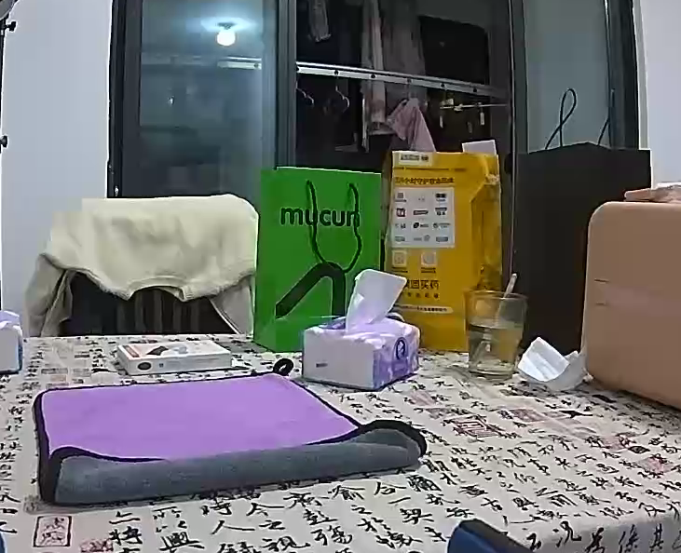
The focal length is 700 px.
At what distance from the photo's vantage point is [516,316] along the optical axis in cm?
88.7

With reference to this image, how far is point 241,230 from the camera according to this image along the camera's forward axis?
5.997ft

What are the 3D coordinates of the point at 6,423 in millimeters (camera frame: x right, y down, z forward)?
(-304, 132, 575)

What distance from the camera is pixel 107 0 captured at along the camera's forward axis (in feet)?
7.169

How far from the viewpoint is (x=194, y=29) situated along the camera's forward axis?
242.0cm

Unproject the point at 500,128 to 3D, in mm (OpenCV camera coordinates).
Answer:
(829, -763, 3451)

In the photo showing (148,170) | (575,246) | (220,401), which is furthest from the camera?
(148,170)

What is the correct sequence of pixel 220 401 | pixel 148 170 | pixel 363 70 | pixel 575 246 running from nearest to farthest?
pixel 220 401
pixel 575 246
pixel 148 170
pixel 363 70

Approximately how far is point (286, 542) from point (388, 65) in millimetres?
3560

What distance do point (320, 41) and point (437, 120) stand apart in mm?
755

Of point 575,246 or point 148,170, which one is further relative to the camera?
point 148,170

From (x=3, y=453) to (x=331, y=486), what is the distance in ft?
0.860

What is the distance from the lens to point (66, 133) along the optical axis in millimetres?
2145

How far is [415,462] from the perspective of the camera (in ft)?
1.767

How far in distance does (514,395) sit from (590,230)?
0.239 metres

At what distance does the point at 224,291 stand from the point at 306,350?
1029mm

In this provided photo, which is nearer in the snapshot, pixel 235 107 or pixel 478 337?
pixel 478 337

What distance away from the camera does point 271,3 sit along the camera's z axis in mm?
2486

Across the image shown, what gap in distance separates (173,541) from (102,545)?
0.043m

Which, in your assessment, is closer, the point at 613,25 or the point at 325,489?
the point at 325,489

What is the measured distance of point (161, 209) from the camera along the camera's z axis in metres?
1.776

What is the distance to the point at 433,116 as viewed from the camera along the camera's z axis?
3.588 meters

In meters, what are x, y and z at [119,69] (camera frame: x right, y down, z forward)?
(-0.746, -0.742, 2.280)
